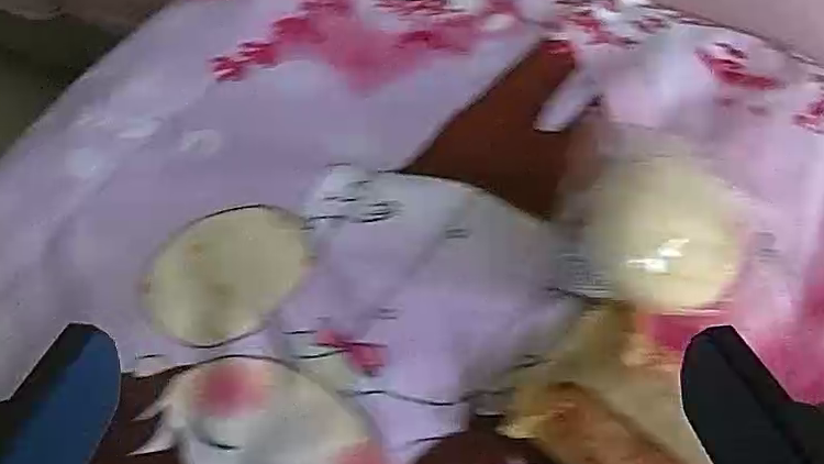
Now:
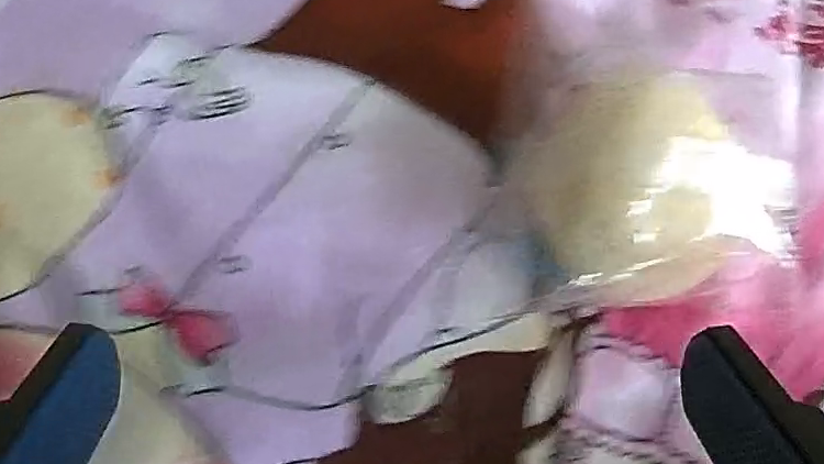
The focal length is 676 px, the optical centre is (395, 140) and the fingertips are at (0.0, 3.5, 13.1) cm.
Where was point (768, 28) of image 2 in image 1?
[808, 113]
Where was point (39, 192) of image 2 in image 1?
[258, 272]
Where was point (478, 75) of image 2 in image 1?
[558, 180]
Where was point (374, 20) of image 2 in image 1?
[484, 146]
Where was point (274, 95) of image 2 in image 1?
[415, 204]
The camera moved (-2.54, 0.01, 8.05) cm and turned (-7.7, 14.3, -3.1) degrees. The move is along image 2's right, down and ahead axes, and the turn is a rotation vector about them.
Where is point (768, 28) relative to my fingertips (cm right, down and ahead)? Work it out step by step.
Match in image 1: (808, 113)
Lens distortion: too large to triangulate
Depth ≈ 24.5 cm
Right of the camera ≈ 15.3 cm
Down from the camera ≈ -4.6 cm
Offset = (right, down, depth) - fingertips = (15.3, -4.6, 24.5) - (0.0, 3.5, 13.1) = (15.3, -8.1, 11.4) cm
Between the fingers? no
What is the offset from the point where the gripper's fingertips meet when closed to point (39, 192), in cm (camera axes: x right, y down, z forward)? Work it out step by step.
Match in image 1: (258, 272)
Lens distortion: too large to triangulate
Depth ≈ 14.5 cm
Right of the camera ≈ -8.5 cm
Down from the camera ≈ 1.3 cm
Offset = (right, down, depth) - fingertips = (-8.5, 1.3, 14.5) - (0.0, 3.5, 13.1) = (-8.5, -2.2, 1.4) cm
Between the fingers? no
